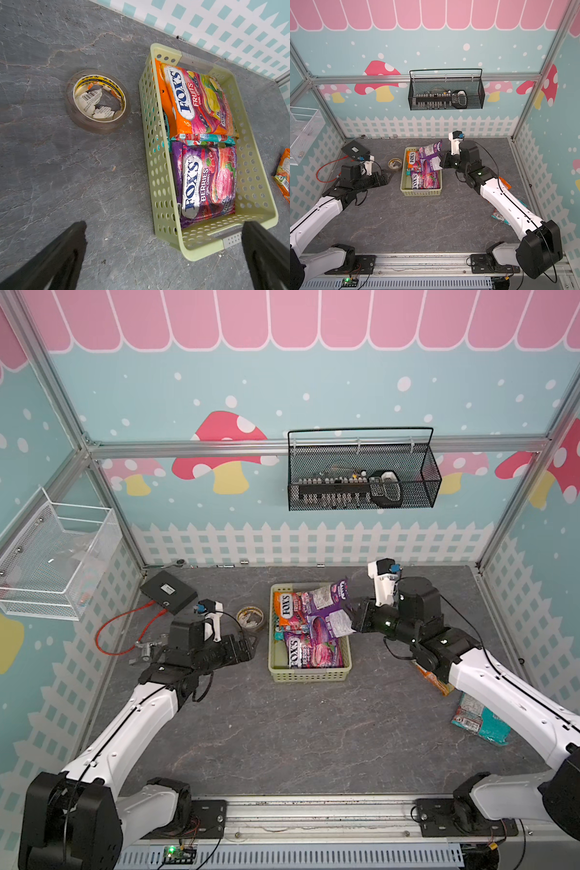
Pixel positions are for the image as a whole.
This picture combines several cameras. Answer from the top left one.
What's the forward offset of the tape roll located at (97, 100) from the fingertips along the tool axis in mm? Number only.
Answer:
192
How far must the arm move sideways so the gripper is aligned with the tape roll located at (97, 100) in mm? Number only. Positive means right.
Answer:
-101
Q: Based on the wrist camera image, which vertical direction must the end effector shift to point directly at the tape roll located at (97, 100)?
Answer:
up
